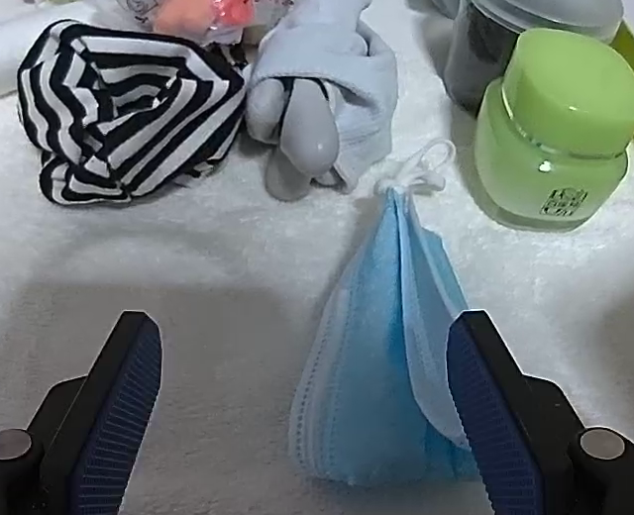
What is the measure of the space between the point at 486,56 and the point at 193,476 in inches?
7.40

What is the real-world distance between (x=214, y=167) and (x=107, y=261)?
0.179 feet

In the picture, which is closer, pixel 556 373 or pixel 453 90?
pixel 556 373

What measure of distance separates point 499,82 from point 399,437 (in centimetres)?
12.9

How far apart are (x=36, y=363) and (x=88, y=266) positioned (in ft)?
0.123

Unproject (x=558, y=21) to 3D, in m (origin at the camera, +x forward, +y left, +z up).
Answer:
(0.202, -0.091, 0.085)

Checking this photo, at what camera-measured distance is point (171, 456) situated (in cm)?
15.6

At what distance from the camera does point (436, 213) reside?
218 mm

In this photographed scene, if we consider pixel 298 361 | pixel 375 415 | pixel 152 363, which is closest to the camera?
pixel 152 363

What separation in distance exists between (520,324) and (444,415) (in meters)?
0.064

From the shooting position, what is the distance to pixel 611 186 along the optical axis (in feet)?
0.653

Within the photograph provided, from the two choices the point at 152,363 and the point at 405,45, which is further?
the point at 405,45

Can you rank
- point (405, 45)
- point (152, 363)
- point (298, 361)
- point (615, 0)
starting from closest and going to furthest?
point (152, 363) → point (298, 361) → point (615, 0) → point (405, 45)

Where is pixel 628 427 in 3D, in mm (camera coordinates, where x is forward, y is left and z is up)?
(173, -99, -58)

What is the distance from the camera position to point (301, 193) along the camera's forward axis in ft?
0.708

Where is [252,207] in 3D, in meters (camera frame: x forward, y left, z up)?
(0.209, 0.022, 0.017)

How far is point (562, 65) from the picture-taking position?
0.184m

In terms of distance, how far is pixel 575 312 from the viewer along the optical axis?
198mm

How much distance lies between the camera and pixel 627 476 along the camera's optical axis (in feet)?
0.240

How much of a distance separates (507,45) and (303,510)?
0.180 m

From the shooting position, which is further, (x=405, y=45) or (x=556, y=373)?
(x=405, y=45)

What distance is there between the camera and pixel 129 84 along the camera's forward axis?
0.187 metres

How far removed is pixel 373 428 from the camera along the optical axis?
0.147m
